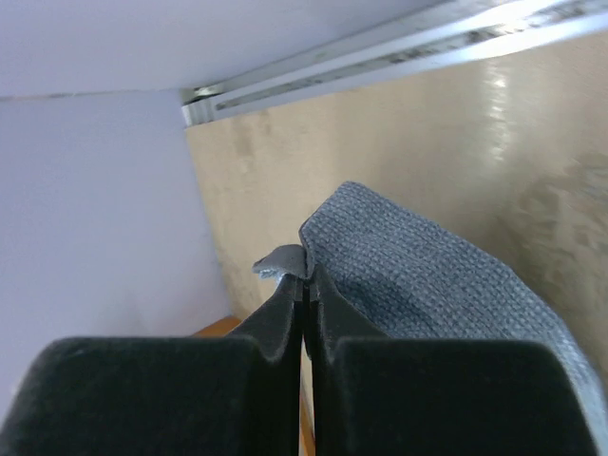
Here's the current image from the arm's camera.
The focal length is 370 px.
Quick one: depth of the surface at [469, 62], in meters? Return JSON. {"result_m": 0.253}
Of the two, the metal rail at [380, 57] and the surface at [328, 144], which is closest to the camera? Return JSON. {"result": "metal rail at [380, 57]"}
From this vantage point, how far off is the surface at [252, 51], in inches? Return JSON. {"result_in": 13.5}
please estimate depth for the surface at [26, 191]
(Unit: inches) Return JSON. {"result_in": 17.4}
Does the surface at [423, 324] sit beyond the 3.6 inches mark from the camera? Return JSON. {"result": true}
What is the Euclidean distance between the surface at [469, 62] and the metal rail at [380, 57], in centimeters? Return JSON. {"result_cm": 8.2}
